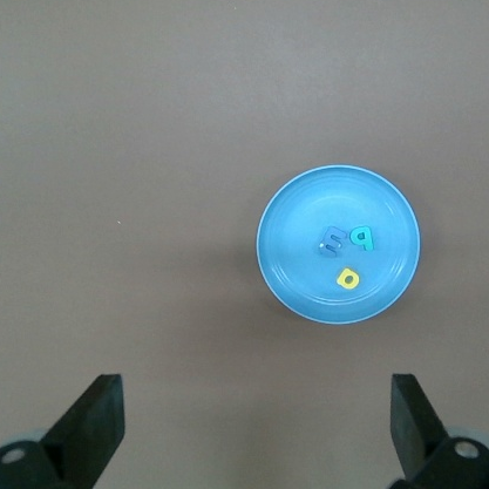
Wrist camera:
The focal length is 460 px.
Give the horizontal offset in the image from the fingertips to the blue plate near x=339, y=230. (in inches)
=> Looks like 3 in to the right.
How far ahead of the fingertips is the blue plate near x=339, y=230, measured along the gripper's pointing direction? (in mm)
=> The blue plate near x=339, y=230 is 404 mm ahead.
